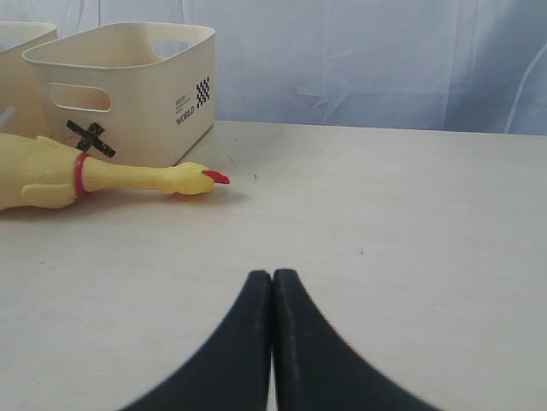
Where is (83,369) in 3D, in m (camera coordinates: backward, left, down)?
(-0.309, 0.137, 0.132)

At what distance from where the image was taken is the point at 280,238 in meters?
0.44

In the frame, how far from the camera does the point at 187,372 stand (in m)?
0.07

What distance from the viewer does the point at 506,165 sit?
0.58m

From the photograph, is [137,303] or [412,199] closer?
[137,303]

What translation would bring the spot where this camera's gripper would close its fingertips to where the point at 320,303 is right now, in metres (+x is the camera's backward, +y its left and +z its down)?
(-0.242, -0.042, 0.068)

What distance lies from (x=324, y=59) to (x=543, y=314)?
21.16 inches

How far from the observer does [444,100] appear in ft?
2.49

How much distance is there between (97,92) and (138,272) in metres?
0.22

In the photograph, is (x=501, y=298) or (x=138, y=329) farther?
(x=501, y=298)

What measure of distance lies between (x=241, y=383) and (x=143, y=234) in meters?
0.40

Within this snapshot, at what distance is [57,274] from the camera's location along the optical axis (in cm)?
39.2

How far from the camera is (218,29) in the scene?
2.486 feet

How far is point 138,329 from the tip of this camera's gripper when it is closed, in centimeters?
25.7

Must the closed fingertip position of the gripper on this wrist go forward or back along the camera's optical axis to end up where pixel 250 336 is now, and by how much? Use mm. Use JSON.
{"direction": "back", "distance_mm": 39}

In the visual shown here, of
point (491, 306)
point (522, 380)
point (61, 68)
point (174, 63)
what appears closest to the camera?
point (522, 380)

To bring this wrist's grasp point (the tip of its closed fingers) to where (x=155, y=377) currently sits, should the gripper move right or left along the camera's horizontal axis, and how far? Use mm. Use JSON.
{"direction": "left", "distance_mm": 82}

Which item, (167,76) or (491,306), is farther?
(167,76)

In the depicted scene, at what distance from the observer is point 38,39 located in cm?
57.9

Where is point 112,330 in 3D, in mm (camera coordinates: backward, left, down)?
(-339, 127, 113)

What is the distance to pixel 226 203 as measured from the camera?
49.4cm

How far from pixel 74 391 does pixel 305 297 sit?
269 mm

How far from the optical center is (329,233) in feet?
1.46

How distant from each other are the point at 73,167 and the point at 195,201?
0.14m

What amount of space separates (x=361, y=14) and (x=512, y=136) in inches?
12.15

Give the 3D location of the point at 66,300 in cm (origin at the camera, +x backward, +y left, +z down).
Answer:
(-36.6, 17.7, 9.7)

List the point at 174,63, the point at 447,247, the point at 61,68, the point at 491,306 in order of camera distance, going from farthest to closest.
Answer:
1. the point at 174,63
2. the point at 61,68
3. the point at 447,247
4. the point at 491,306
